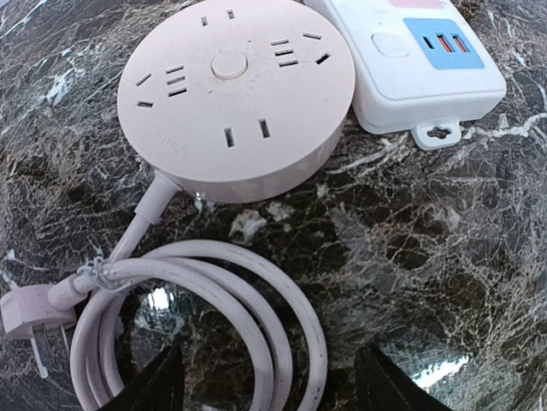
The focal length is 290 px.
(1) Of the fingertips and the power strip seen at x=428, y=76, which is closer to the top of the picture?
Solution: The power strip seen at x=428, y=76 is nearer the top of the picture than the fingertips.
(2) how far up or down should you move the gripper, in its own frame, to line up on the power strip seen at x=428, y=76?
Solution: It's 3.7 in up in the gripper's frame.
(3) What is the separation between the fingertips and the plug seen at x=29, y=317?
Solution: That's about 3.8 in.
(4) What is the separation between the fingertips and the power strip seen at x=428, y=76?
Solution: That's about 5.0 in.
